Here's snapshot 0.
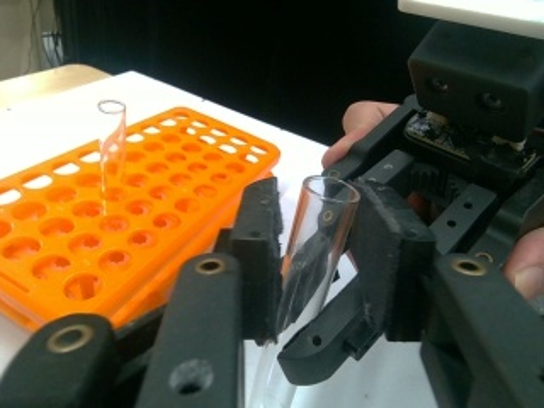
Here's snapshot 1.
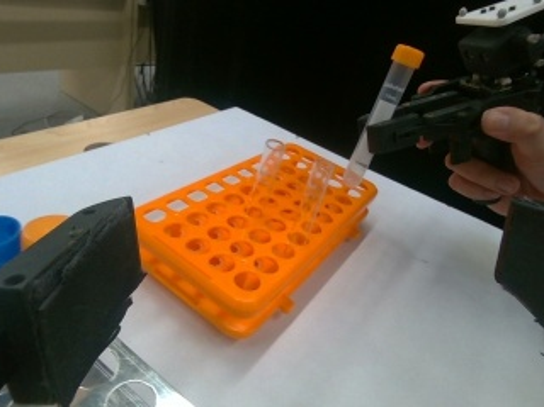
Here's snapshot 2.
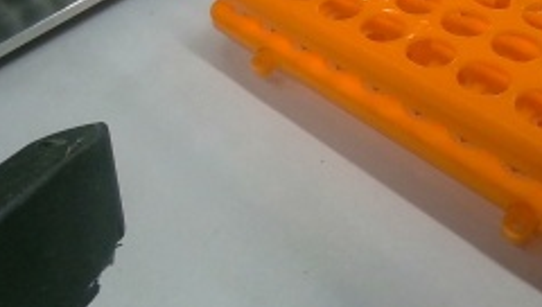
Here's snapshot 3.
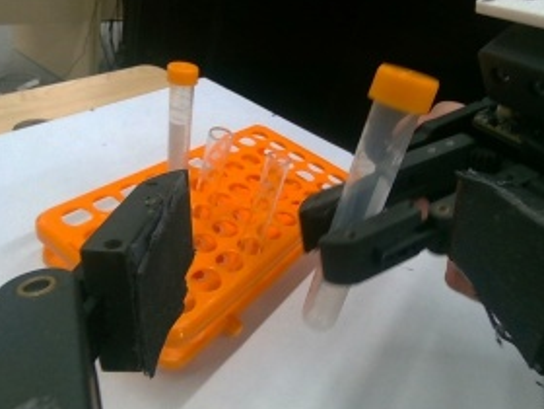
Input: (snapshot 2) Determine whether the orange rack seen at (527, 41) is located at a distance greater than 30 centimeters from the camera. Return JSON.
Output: {"estimate": false}
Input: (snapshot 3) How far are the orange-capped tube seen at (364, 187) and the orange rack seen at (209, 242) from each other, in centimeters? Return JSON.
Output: {"estimate_cm": 15.6}
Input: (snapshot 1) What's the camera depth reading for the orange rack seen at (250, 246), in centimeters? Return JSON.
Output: {"estimate_cm": 27.7}
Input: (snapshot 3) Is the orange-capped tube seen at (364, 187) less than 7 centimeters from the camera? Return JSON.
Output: {"estimate": false}
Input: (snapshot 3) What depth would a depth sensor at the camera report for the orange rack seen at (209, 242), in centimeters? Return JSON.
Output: {"estimate_cm": 28.4}
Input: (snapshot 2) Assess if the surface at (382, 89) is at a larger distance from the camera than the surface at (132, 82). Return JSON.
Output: {"estimate": false}
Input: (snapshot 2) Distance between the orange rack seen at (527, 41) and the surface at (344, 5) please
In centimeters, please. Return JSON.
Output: {"estimate_cm": 7.4}
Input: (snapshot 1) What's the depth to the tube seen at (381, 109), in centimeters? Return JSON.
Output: {"estimate_cm": 27.9}
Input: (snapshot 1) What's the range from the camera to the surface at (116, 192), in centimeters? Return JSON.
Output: {"estimate_cm": 37.1}
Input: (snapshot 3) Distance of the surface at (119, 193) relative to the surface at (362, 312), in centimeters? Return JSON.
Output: {"estimate_cm": 20.2}
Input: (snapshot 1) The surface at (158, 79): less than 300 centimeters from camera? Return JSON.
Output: {"estimate": true}
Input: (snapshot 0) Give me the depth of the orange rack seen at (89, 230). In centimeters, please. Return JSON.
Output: {"estimate_cm": 22.3}
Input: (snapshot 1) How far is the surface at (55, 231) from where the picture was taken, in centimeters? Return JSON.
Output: {"estimate_cm": 7.3}
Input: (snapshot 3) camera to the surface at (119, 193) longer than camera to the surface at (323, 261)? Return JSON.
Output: {"estimate": true}
